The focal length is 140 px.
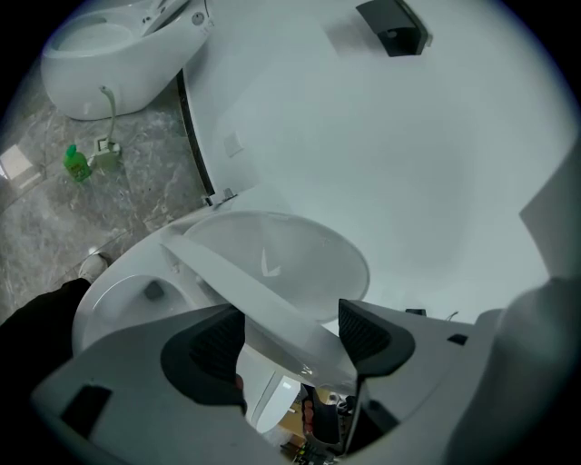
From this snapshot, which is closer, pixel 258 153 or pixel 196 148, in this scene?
pixel 258 153

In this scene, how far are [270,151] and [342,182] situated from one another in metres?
0.282

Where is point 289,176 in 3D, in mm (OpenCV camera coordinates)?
(-11, -207, 478)

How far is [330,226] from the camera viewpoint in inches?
19.59

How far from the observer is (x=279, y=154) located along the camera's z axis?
0.454 m

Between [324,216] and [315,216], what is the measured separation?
0.035 metres

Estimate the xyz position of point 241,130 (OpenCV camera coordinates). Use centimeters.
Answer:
(-20.9, -42.2, 46.4)

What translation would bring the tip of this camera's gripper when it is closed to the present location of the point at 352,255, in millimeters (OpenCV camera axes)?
(85, -19, 90)

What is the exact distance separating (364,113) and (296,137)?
0.222 metres

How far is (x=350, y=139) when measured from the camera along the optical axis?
0.336 m

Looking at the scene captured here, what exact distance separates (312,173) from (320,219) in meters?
0.166

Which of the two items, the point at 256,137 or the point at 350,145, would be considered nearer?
the point at 350,145

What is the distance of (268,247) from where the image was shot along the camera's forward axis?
0.761ft

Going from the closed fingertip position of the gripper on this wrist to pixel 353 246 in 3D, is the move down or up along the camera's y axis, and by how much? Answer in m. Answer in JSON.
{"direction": "up", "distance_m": 0.033}

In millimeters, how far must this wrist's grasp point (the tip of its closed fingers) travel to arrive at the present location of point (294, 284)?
156

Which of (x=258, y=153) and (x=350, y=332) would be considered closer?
(x=350, y=332)

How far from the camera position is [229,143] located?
0.514m

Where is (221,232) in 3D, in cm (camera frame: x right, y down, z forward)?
(-13.1, -0.2, 23.6)

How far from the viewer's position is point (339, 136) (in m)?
0.346

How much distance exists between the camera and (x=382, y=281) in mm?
495

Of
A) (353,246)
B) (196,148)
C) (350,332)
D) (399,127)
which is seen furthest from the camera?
(196,148)

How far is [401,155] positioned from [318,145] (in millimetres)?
250

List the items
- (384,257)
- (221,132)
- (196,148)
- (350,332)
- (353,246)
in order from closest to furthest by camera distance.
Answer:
(350,332) → (353,246) → (384,257) → (221,132) → (196,148)

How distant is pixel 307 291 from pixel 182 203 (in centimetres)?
76.1

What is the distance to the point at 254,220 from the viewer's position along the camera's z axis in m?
0.211

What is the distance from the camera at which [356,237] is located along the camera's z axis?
0.469m

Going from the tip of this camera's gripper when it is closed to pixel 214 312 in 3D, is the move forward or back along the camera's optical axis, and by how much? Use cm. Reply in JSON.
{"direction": "back", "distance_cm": 4.4}
